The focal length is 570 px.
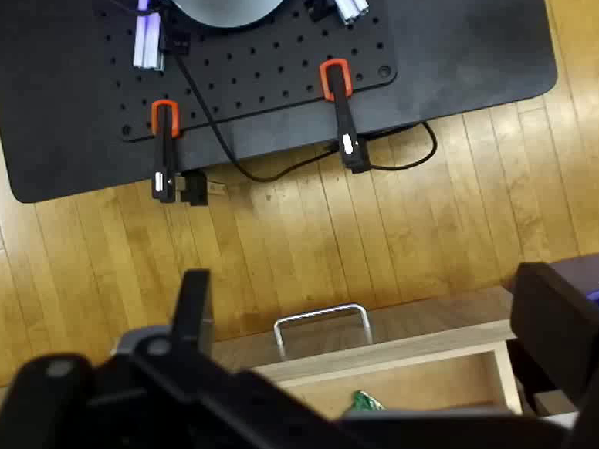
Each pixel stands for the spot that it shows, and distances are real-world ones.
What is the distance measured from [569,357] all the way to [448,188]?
3.983 ft

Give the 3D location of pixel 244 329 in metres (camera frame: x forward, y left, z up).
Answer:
(1.344, 0.133, -0.252)

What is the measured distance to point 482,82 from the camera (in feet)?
1.836

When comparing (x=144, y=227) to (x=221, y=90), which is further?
(x=144, y=227)

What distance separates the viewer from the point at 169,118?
0.583 m

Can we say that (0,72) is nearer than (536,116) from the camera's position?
Yes

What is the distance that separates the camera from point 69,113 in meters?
0.595

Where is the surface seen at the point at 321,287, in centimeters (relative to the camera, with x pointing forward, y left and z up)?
(133.2, -5.0, -14.8)

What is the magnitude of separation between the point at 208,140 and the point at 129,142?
86 mm

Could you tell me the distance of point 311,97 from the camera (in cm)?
57.4

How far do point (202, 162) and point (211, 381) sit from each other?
51.0 cm

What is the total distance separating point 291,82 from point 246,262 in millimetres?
791

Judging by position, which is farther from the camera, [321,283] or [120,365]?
[321,283]

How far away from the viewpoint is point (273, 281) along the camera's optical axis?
1.330 metres

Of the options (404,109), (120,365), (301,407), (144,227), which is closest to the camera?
(301,407)

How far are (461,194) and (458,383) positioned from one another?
2.329 ft

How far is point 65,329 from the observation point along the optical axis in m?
1.312

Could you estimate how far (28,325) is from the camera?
1.314 m

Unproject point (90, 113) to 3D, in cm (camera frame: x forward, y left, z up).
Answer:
(59.3, 22.4, 11.9)

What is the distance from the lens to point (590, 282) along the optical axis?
38.09 inches

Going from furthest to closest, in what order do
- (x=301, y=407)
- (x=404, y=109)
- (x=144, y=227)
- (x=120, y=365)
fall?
(x=144, y=227) > (x=404, y=109) > (x=120, y=365) > (x=301, y=407)

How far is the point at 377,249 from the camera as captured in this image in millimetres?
1324

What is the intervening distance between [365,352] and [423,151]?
80.4 centimetres
